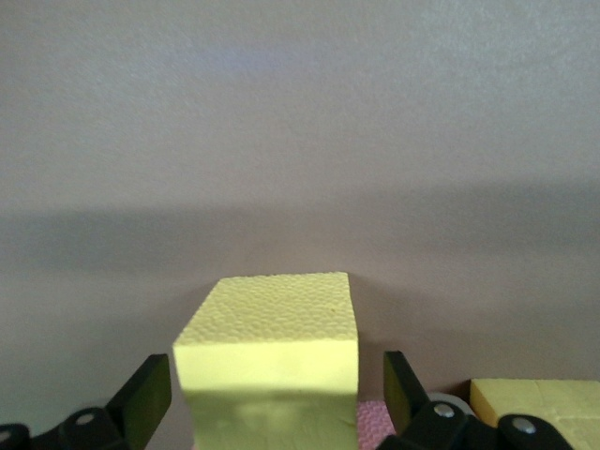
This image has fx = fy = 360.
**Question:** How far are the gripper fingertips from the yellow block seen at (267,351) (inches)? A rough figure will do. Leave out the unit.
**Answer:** 2

